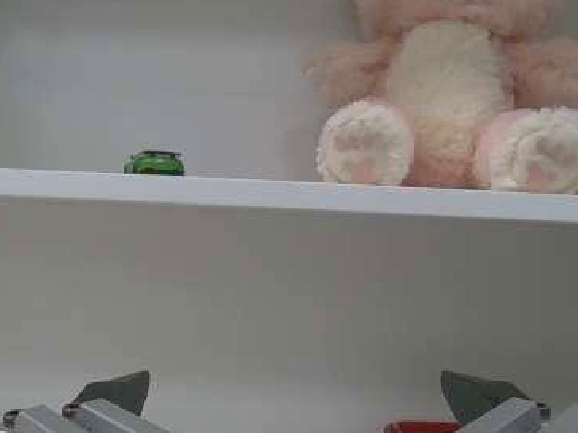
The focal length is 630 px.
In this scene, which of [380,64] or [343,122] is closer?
[343,122]

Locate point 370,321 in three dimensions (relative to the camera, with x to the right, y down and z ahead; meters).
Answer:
(0.084, 0.109, 0.653)

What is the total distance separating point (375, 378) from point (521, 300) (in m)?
0.170

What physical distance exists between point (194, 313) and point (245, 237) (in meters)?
0.096

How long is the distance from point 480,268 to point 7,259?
0.496m

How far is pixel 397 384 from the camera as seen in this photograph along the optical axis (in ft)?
2.140

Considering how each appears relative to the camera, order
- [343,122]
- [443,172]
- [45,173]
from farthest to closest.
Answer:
[443,172]
[343,122]
[45,173]

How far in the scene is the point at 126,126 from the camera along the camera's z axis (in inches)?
25.60

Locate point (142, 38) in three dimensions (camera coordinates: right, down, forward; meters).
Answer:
(-0.153, -0.184, 0.650)

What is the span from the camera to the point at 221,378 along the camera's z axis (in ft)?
2.140

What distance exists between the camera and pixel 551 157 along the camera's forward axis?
0.431 metres

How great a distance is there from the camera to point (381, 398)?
0.652 metres

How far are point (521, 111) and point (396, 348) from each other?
0.292 meters

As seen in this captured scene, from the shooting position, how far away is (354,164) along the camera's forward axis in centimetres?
45.3

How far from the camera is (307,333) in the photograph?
652 millimetres

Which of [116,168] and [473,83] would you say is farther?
[116,168]

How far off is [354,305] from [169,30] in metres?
0.343

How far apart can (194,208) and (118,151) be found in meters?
0.099

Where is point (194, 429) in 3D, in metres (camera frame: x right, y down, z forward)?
(-0.101, 0.226, 0.655)

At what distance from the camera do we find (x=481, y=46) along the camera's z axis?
21.02 inches

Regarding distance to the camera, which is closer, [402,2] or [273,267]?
[402,2]

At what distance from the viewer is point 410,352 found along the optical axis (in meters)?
0.652

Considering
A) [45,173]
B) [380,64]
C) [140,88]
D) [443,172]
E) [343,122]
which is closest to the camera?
[45,173]
